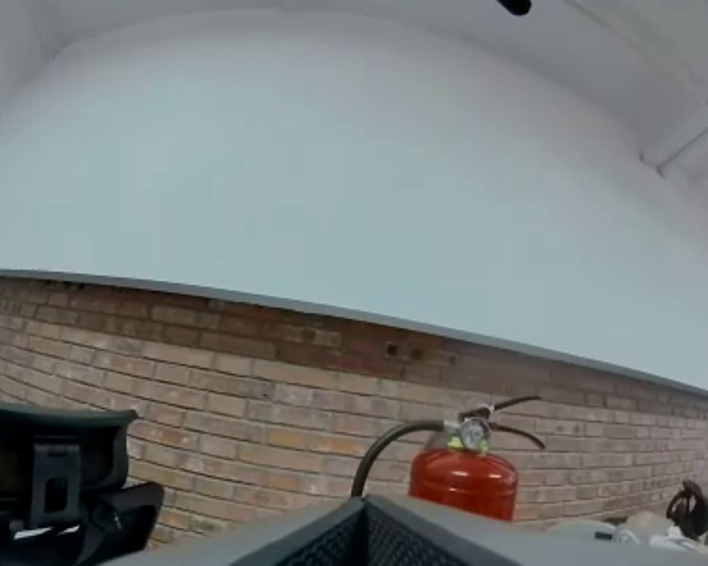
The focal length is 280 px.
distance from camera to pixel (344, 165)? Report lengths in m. The depth is 0.866 meters.
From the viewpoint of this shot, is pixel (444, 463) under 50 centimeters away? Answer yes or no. Yes.
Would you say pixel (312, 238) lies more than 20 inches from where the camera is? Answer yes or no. Yes.
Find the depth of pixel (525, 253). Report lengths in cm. About 83.4 centimeters from the camera.
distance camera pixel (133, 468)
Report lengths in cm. About 58.4 centimeters.
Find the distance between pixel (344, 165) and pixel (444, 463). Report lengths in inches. roughly 32.7 inches
